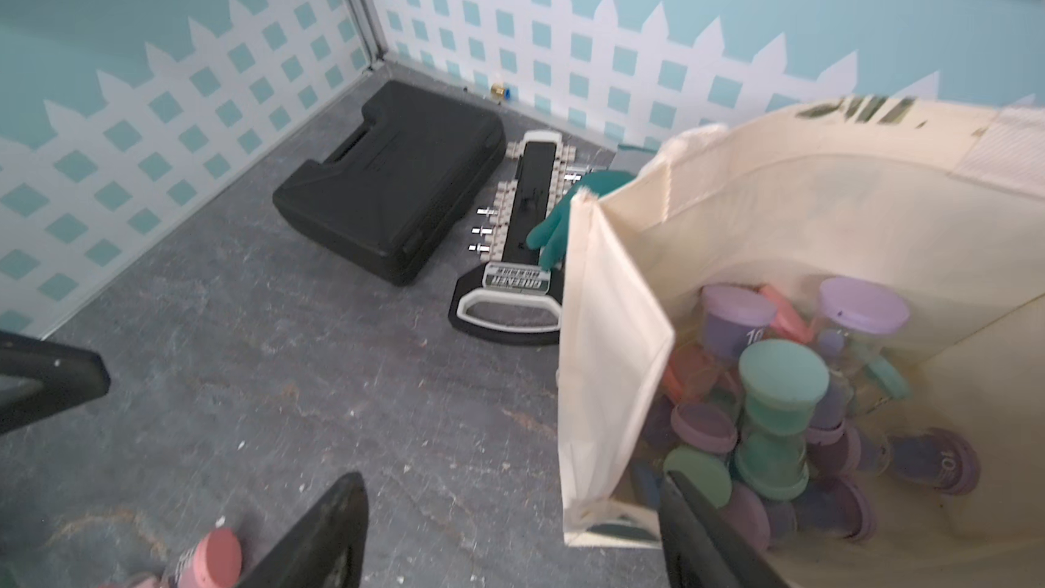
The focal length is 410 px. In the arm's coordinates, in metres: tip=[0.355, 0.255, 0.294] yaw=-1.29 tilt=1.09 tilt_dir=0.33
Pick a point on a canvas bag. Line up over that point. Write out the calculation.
Canvas bag: pixel (952, 202)
Where the gripper would land: (546, 566)
Offset right in the image ≈ 0.215 m
Offset up in the image ≈ 0.136 m
Image right, in the arm's axes = (cos(yaw), sin(yaw)) = (cos(-1.29), sin(-1.29)) = (0.277, -0.961)
Image up, in the arm's axes = (-sin(yaw), cos(yaw)) = (0.961, 0.277)
Move = offset right * image right + offset up * image up = 0.215 * (0.277, -0.961) + 0.136 * (0.961, 0.277) = (0.190, -0.169) m
Goal = tip + move = (0.355, 0.255) + (0.190, -0.169) = (0.545, 0.086) m
Distance to move = sqrt(0.190^2 + (-0.169)^2) = 0.254 m
Already lined up (within 0.02 m)? 0.254 >= 0.02, so no
